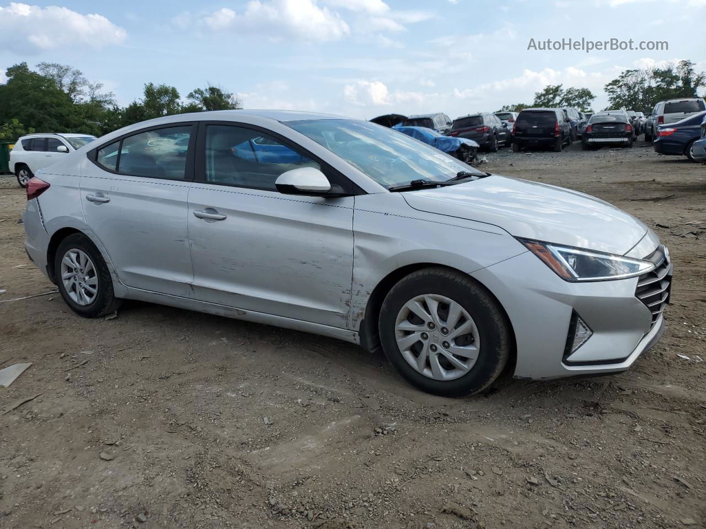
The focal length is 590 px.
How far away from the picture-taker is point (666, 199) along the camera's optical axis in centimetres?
967

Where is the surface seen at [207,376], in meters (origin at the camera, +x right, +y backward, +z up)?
(-0.91, -3.70, -0.70)

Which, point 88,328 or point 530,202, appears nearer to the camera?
point 530,202

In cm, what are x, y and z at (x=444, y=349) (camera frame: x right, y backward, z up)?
(48, -315, -45)

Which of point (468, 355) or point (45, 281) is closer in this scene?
point (468, 355)

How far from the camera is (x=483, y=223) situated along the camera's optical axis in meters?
3.04

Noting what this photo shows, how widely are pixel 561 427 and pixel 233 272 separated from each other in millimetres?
2134

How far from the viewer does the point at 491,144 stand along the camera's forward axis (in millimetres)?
24422

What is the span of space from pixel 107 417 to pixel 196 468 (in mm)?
799

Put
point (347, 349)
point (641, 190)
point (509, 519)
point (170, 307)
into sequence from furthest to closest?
point (641, 190) → point (170, 307) → point (347, 349) → point (509, 519)

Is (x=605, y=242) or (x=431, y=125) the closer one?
(x=605, y=242)

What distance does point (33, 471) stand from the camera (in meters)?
2.74

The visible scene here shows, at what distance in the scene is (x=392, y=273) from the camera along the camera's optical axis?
3.28 meters

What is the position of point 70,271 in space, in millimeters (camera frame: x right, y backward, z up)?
(-2264, -4762, -60)

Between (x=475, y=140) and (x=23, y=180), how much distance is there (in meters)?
16.2

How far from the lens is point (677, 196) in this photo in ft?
32.4

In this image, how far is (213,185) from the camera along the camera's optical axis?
3.91m

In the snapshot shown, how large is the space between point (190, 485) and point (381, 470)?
838 mm

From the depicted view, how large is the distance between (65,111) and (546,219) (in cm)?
5360

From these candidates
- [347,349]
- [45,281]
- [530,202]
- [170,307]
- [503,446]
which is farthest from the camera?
[45,281]

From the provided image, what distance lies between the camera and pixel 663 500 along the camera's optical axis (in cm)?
235

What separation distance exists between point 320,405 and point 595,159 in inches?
717

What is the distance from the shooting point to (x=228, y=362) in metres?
3.89
